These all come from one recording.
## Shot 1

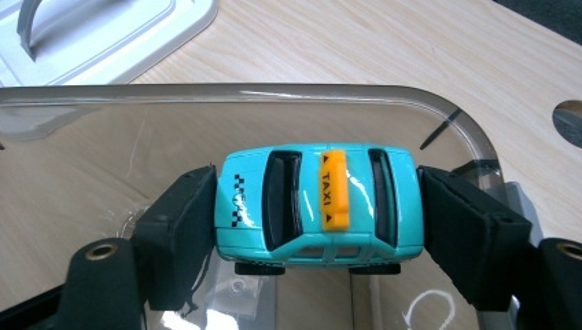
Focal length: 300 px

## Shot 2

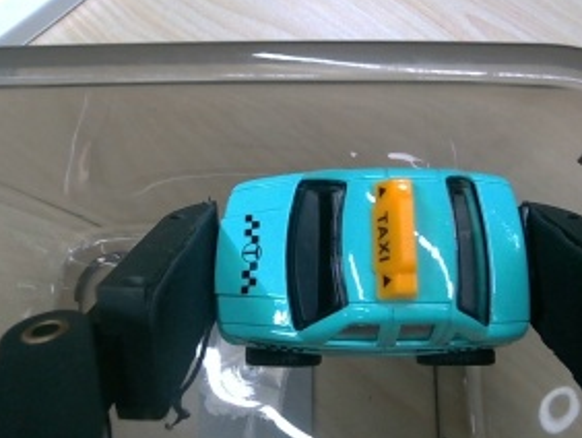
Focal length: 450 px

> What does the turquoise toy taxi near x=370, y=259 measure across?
Somewhere near 1.4 inches.
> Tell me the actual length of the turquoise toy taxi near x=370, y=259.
I make the turquoise toy taxi near x=370, y=259 about 2.3 inches.
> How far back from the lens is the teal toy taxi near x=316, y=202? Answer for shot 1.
3.2 inches from the camera.
